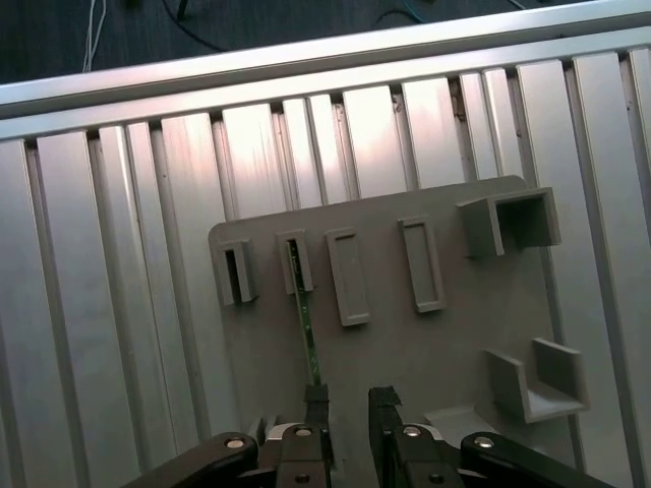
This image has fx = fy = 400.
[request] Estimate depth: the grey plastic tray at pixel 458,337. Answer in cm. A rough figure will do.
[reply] 26
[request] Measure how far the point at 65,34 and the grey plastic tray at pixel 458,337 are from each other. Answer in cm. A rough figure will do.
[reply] 132
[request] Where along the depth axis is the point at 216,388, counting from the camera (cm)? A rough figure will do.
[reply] 26
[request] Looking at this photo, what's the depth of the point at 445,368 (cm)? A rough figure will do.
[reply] 25
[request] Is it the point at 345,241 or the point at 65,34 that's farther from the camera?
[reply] point at 65,34
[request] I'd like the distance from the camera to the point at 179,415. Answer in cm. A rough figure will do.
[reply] 26
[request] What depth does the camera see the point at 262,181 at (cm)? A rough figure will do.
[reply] 26
